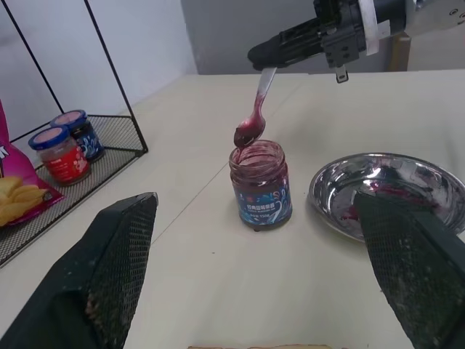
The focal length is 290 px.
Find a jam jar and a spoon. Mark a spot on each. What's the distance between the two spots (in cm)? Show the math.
Jam jar: pixel (259, 166), depth ≈ 26.1 cm
Spoon: pixel (251, 129), depth ≈ 28.7 cm
Offset across the image ≈ 3.9 cm
Depth offset = 28.7 − 26.1 = 2.6 cm
Distance = √(offset across the image² + depth offset²) = √(3.9² + 2.6²) = 4.7 cm
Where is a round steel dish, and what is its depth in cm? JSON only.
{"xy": [414, 179], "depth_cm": 28.3}
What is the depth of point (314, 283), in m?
0.232
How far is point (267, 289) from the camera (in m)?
0.238
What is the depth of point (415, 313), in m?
0.070
